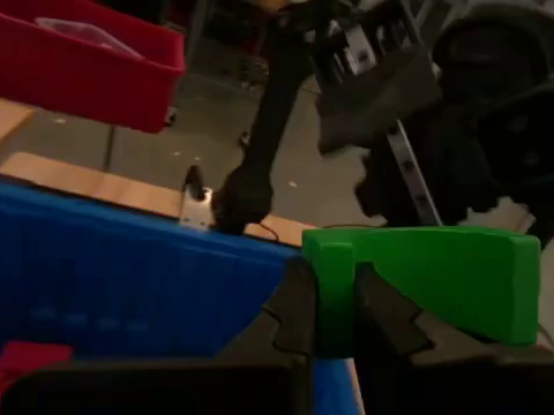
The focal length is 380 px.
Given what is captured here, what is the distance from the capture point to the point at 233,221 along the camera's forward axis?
615 mm

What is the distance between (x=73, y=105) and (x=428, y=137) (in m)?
1.02

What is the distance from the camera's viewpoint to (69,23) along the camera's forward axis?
3.733 ft

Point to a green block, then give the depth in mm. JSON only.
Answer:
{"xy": [436, 277], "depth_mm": 106}

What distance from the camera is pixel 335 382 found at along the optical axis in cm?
30.2

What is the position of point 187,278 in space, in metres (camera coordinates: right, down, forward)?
(-0.093, 0.075, 0.398)

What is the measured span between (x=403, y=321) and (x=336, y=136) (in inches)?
5.42

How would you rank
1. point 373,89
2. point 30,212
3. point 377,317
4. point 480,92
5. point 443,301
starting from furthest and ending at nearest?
1. point 30,212
2. point 480,92
3. point 373,89
4. point 443,301
5. point 377,317

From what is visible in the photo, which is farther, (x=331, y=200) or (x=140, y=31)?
(x=331, y=200)

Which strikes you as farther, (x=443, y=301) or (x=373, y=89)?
(x=373, y=89)

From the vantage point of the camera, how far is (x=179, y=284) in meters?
0.40

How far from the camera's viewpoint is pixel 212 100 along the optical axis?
335.2 cm

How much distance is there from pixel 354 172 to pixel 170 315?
10.176 ft

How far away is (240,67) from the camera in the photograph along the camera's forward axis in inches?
133.98

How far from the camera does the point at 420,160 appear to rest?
20.5cm

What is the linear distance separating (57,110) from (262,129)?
2.349 ft

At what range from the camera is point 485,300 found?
0.336 ft

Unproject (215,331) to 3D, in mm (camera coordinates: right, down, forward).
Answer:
(-72, 146, 442)
